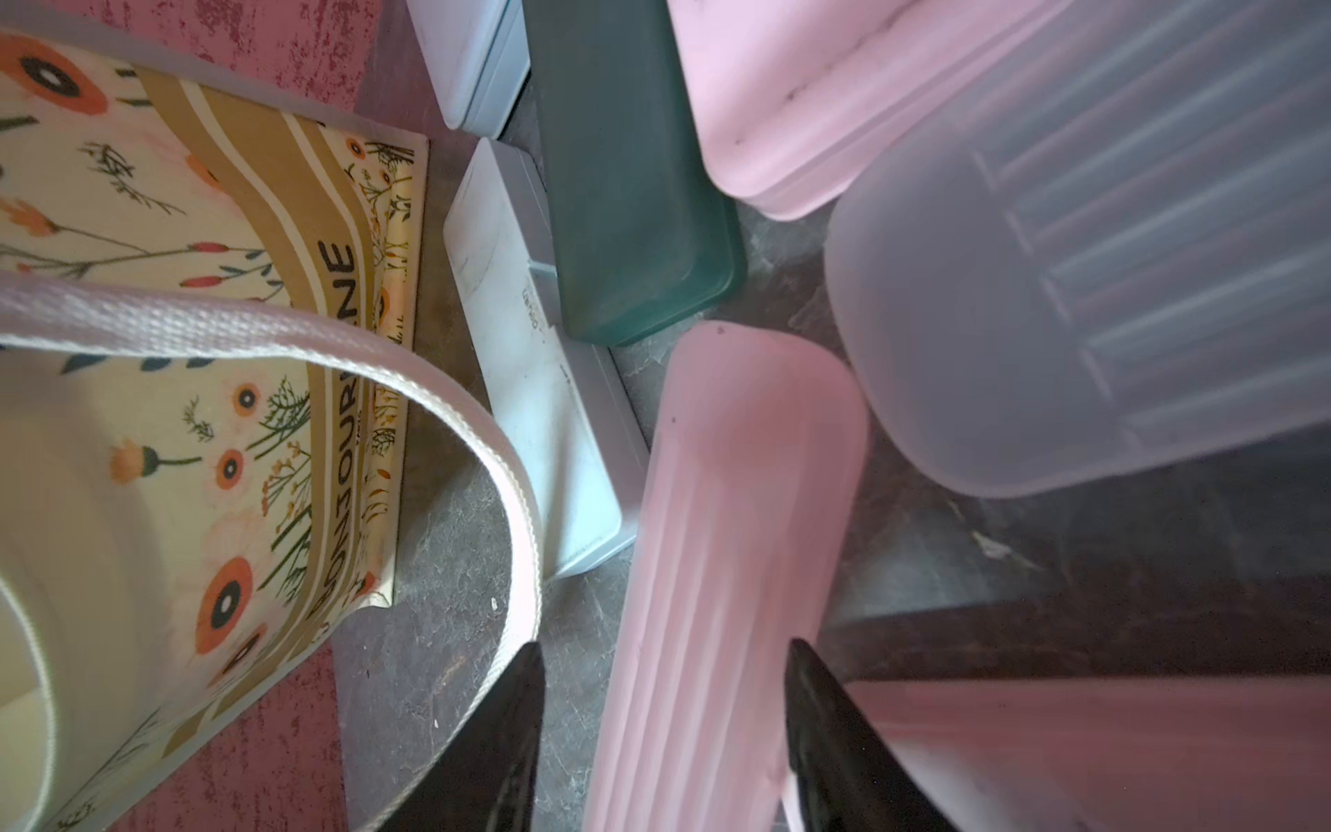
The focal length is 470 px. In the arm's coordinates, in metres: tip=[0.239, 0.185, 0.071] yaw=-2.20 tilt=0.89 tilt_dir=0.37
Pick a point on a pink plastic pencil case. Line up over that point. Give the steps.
Pink plastic pencil case: pixel (690, 784)
Where the gripper would land: (810, 590)
Error right in the picture ≈ -0.016 m
Error up in the picture ≈ -0.046 m
Picture right, in the arm's axes = (cos(yaw), sin(yaw)) = (cos(-2.20), sin(-2.20)) = (-0.589, -0.808)
Picture up, in the arm's axes = (-sin(yaw), cos(yaw)) = (0.808, -0.589)
Move = error right * picture right + error up * picture up = -0.016 * (-0.589, -0.808) + (-0.046) * (0.808, -0.589) = (-0.028, 0.040) m
New position = tip + move = (0.239, 0.185) + (-0.028, 0.040) = (0.211, 0.225) m
Distance to move = sqrt((-0.028)^2 + 0.040^2) = 0.049 m
Lined up before moving (within 0.02 m)? 0.049 >= 0.02, so no
